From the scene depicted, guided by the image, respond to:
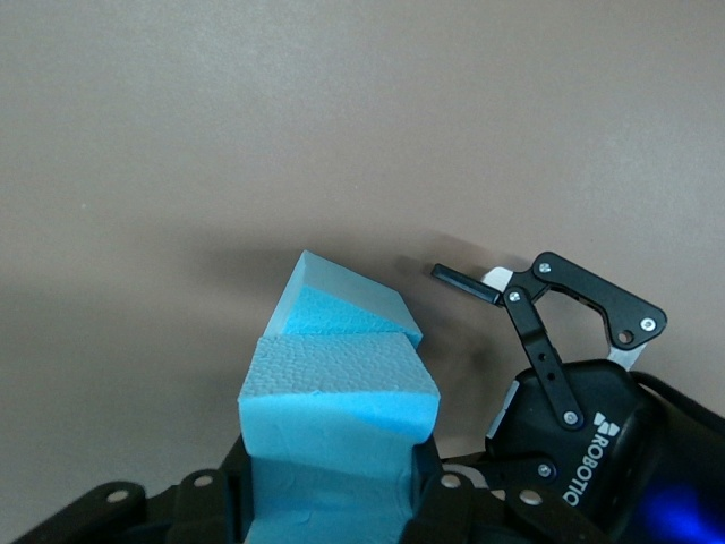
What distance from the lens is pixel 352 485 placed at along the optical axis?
128mm

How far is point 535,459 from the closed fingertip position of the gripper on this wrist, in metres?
0.097

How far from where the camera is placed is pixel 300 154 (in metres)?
0.220

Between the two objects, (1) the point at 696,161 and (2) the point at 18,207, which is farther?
(1) the point at 696,161

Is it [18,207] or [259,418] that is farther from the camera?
[18,207]

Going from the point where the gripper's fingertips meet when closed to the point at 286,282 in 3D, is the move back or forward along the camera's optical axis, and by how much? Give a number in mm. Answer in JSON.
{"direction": "forward", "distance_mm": 75}

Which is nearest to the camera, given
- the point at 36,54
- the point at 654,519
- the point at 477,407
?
the point at 654,519

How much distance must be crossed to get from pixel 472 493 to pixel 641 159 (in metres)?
0.222

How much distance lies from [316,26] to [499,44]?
0.090 meters

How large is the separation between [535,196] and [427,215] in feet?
0.204

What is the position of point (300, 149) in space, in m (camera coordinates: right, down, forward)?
(-0.033, -0.064, 0.219)

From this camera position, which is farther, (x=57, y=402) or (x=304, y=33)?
(x=57, y=402)

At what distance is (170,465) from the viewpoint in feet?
0.861

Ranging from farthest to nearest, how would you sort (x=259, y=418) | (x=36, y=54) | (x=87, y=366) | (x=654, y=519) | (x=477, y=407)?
(x=477, y=407) → (x=87, y=366) → (x=36, y=54) → (x=654, y=519) → (x=259, y=418)

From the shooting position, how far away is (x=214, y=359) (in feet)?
0.808

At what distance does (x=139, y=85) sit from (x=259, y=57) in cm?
5.7

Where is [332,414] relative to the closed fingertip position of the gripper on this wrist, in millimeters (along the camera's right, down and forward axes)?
(1, -24, -41)

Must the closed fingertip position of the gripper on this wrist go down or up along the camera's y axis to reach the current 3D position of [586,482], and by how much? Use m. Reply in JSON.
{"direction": "down", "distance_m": 0.029}

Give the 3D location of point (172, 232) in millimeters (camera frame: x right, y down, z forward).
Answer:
(-98, -22, 223)

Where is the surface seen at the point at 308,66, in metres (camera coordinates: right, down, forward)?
(-0.027, -0.100, 0.208)

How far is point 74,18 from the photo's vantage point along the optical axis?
0.623 ft

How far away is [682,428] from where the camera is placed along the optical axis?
175 mm

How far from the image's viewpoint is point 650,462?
0.580 ft

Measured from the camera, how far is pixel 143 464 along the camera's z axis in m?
0.260

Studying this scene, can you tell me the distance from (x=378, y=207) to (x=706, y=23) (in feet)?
0.642

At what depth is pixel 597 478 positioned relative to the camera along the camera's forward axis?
19.1cm

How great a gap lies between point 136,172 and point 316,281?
0.109 meters
